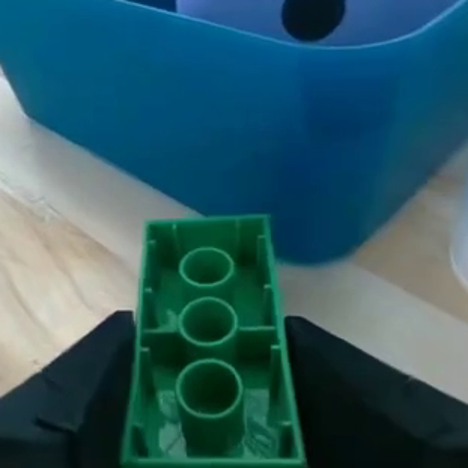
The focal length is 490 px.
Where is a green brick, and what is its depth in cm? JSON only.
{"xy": [211, 441], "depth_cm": 8.5}
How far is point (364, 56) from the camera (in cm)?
9.3
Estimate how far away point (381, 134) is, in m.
0.11
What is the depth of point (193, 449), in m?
0.09
